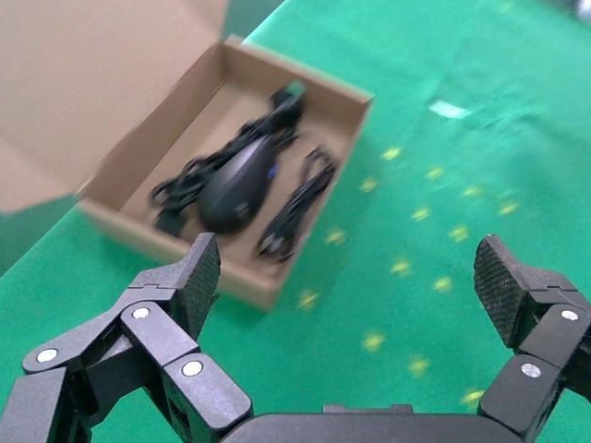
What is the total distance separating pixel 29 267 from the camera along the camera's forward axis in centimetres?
32.0

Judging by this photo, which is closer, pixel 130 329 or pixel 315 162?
pixel 130 329

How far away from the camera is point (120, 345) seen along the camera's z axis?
0.334 ft

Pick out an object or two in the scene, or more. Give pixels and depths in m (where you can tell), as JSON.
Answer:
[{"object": "cable", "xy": [185, 180]}, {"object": "mouse", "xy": [238, 173], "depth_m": 0.332}, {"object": "box", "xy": [162, 243]}]

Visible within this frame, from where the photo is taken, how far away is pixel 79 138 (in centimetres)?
30.4

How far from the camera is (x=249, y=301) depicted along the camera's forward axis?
1.043 ft

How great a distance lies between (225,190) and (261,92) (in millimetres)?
147

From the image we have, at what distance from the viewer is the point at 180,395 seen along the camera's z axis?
0.082 m

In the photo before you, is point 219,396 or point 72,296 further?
point 72,296

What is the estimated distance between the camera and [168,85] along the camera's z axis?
1.158ft

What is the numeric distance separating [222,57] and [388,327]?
1.006ft

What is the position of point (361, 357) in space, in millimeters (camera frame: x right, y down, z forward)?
(53, 107, 308)

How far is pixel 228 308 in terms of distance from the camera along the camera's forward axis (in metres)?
0.319

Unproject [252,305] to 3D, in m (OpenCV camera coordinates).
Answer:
(-0.034, 0.068, 0.323)

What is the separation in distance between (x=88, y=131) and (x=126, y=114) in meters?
0.033

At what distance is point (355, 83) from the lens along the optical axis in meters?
0.451

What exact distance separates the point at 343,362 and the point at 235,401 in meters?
0.243

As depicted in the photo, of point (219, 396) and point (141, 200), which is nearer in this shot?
point (219, 396)
